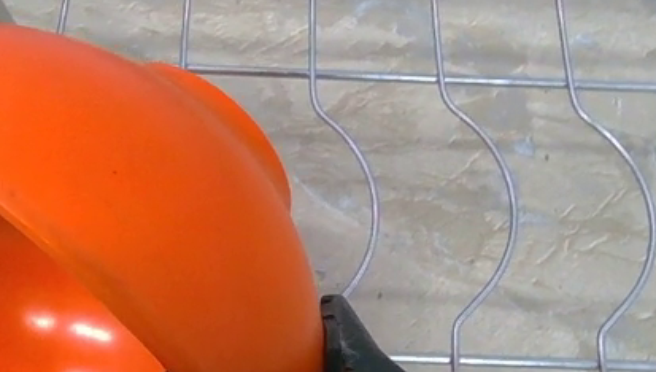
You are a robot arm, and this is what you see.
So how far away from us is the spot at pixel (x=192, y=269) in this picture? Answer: In camera coordinates, the spot at pixel (x=192, y=269) has a depth of 8.2 cm.
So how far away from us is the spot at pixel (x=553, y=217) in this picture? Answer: In camera coordinates, the spot at pixel (x=553, y=217) has a depth of 24.4 cm.
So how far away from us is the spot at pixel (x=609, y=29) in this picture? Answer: In camera coordinates, the spot at pixel (x=609, y=29) has a depth of 27.8 cm.
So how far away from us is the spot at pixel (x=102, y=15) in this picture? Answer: In camera coordinates, the spot at pixel (x=102, y=15) has a depth of 27.0 cm.
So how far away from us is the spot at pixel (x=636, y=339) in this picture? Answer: In camera coordinates, the spot at pixel (x=636, y=339) has a depth of 22.7 cm.
